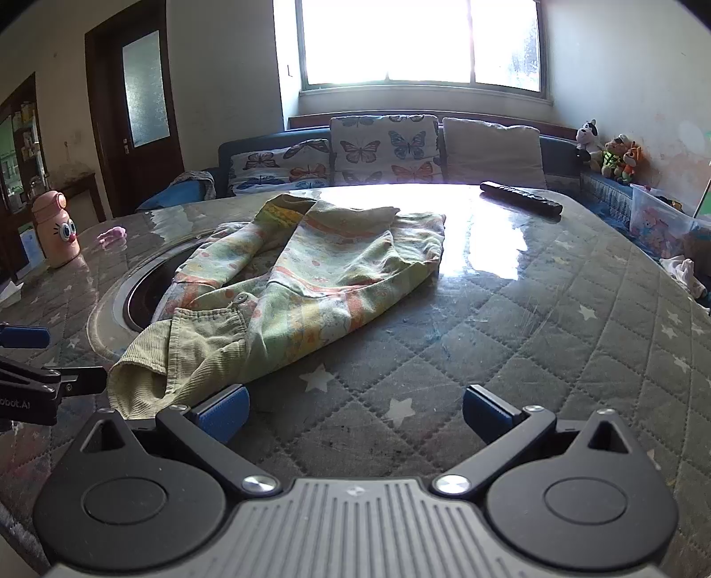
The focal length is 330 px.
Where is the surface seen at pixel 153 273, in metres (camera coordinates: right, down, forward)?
(-0.272, -0.047, 0.387)

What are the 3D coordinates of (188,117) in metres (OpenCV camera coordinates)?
(-1.138, -1.303, 1.775)

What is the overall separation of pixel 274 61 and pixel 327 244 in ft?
6.476

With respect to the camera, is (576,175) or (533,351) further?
(576,175)

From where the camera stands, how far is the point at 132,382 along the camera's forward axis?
17.4 cm

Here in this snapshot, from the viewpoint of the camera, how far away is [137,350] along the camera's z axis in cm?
18.8

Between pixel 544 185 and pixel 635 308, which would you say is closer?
pixel 635 308

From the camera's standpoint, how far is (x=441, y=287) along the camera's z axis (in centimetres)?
30.2

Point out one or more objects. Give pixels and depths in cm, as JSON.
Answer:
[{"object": "plain grey cushion", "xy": [491, 150], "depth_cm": 159.9}, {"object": "remote control", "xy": [520, 198], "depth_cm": 51.3}, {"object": "dark wooden door", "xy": [145, 93], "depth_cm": 191.1}, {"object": "round table", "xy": [533, 320], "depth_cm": 25.2}, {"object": "dark blue sofa", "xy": [557, 153], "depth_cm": 160.3}]

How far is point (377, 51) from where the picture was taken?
2.091 m

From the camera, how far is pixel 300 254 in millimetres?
326

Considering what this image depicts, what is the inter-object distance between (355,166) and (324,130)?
0.329 metres

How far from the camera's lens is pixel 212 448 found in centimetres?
6.8

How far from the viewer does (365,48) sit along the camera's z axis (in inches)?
81.92

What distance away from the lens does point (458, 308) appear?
0.898 feet

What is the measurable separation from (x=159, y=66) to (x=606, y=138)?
334.5cm

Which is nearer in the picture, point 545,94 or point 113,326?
point 113,326

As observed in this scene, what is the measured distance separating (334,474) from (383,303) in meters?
0.147
